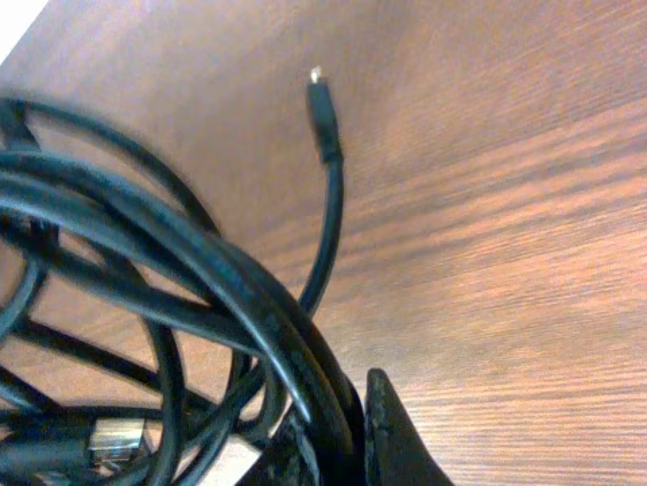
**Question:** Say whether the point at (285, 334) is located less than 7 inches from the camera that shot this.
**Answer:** Yes

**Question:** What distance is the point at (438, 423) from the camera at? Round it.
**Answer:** 8 inches

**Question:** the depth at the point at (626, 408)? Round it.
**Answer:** 6 inches

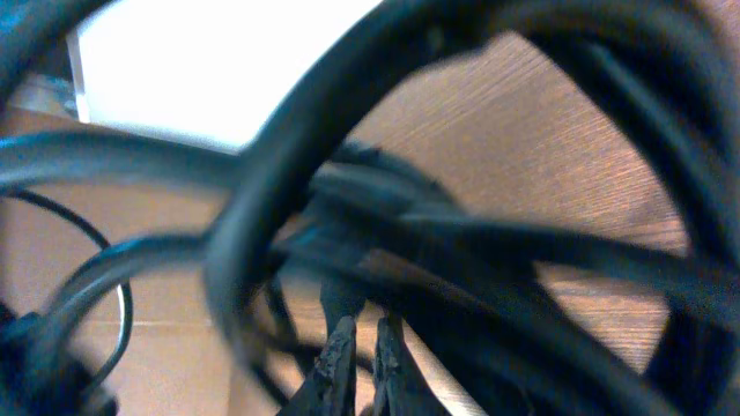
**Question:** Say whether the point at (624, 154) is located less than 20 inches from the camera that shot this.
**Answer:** Yes

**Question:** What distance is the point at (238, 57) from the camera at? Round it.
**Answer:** 25 inches

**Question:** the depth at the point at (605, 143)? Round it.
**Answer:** 9 inches

